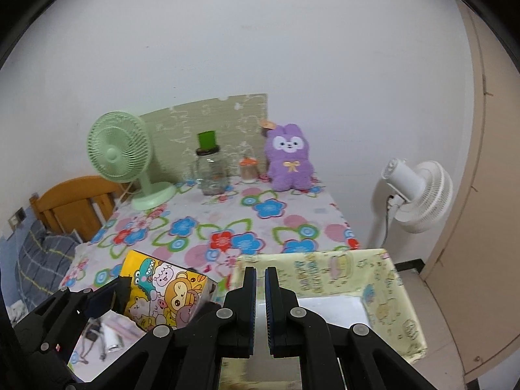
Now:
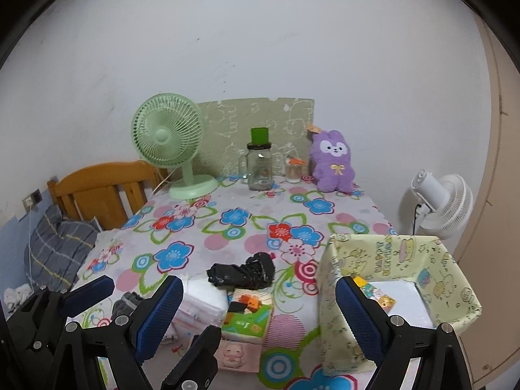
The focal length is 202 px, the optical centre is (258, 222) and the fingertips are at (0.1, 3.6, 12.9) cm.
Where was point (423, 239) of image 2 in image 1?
[363, 253]
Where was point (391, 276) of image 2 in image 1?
[327, 293]
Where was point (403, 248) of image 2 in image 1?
[334, 265]
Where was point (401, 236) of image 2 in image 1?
[334, 250]
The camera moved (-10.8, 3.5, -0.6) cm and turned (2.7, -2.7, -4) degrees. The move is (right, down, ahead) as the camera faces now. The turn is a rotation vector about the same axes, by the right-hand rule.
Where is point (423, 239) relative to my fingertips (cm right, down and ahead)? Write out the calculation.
In image 1: (363, 253)
Lens distortion: too large to triangulate
Estimated depth ≈ 22.6 cm
Right of the camera ≈ 24.7 cm
Down from the camera ≈ 2.5 cm
Offset = (right, down, depth) - fingertips = (24.7, 2.5, 22.6) - (0.1, 3.6, 12.9) = (24.6, -1.1, 9.7) cm
Between the fingers? no
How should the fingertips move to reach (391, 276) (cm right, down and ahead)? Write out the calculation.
In image 1: (327, 293)
Lens distortion: too large to triangulate
Estimated depth ≈ 26.0 cm
Right of the camera ≈ 21.0 cm
Down from the camera ≈ 8.5 cm
Offset = (right, down, depth) - fingertips = (21.0, 8.5, 26.0) - (0.1, 3.6, 12.9) = (20.9, 4.9, 13.1) cm
Between the fingers? no
